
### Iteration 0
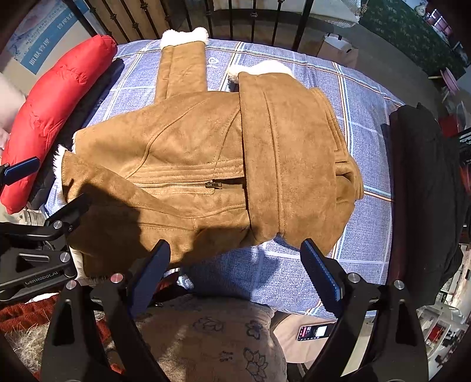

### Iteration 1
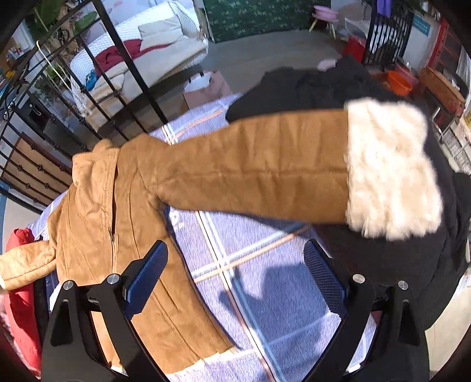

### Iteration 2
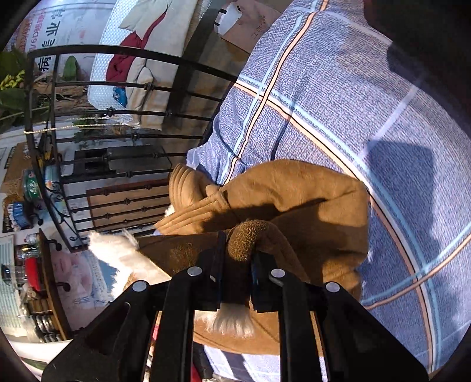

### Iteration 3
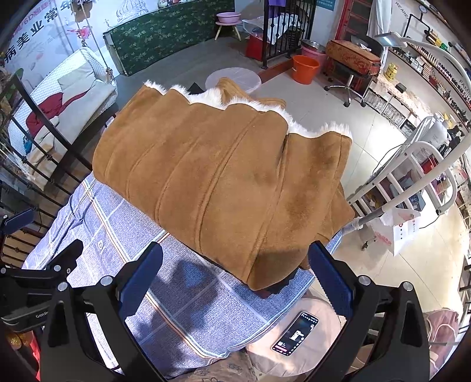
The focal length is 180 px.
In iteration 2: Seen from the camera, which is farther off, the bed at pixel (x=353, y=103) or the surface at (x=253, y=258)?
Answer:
The bed at pixel (x=353, y=103).
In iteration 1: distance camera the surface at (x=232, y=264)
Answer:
0.271 m.
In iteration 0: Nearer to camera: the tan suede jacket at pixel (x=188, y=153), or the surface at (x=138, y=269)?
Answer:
The surface at (x=138, y=269).
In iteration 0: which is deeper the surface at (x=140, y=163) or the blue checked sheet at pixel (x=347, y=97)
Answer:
The blue checked sheet at pixel (x=347, y=97).
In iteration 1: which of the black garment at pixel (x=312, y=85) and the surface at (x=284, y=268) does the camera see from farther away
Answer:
The surface at (x=284, y=268).
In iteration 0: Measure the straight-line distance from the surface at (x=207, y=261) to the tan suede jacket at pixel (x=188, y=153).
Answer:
0.193 m.
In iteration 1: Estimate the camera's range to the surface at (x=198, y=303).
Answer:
0.233 m.
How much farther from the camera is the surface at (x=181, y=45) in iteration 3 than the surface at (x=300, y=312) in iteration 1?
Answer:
1.583 m.
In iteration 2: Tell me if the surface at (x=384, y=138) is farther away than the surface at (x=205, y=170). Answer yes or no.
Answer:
No.
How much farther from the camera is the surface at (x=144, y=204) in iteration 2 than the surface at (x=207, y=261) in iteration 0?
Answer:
0.682 m.
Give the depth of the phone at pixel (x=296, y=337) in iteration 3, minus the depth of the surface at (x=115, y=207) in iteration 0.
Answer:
0.175 m.
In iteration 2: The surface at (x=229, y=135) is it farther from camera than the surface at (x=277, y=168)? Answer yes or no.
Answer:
Yes.
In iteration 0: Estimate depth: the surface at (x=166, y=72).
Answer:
0.354 m.
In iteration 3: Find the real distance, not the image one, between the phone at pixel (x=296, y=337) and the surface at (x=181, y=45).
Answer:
2.939 m.
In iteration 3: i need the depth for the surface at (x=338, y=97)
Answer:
1.508 m.
